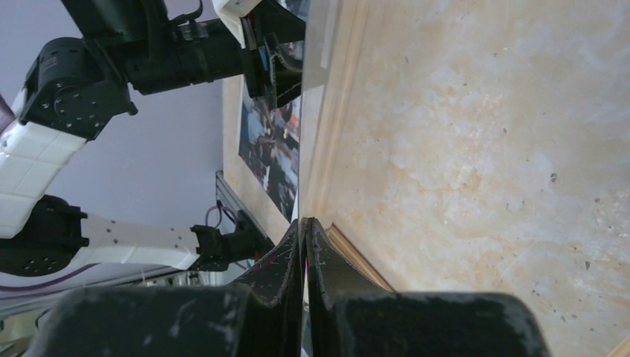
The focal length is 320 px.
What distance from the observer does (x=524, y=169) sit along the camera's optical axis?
220 mm

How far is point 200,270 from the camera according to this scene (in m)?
0.61

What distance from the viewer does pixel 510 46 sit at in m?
0.22

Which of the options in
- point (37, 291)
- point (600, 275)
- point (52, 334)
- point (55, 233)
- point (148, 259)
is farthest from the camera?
point (37, 291)

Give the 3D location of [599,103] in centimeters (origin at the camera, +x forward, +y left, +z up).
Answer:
(18.2, -16.3, 4.4)

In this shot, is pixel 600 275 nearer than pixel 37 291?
Yes

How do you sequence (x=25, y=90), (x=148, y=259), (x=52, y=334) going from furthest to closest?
(x=148, y=259), (x=25, y=90), (x=52, y=334)

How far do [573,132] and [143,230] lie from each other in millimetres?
562

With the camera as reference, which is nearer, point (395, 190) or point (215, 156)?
point (395, 190)

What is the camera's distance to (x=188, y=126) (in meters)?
0.84

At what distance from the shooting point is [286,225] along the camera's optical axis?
0.56m

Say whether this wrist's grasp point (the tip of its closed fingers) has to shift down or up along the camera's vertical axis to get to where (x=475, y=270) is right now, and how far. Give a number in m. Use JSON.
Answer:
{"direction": "down", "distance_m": 0.053}

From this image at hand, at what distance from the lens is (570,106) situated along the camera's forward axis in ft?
0.63

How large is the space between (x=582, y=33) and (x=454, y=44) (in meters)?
0.09

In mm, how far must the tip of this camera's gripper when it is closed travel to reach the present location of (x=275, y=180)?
427

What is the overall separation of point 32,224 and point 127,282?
1.905 feet

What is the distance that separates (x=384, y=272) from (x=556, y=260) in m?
0.18

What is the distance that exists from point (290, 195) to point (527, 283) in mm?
362

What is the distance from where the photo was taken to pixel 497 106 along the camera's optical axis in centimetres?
23.0

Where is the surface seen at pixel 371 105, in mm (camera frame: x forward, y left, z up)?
(343, -60, 80)

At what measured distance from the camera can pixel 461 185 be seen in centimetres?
26.3

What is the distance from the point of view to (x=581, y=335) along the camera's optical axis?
203mm

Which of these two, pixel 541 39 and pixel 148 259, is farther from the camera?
pixel 148 259

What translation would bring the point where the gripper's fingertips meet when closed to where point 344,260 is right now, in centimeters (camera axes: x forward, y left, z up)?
(-5.4, -1.3, -0.3)

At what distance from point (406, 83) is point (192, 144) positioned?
0.70 metres

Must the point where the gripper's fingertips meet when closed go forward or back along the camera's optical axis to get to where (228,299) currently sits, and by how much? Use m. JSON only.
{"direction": "back", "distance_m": 0.116}

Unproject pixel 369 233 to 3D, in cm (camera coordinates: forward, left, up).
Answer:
(37.2, -6.3, -6.1)
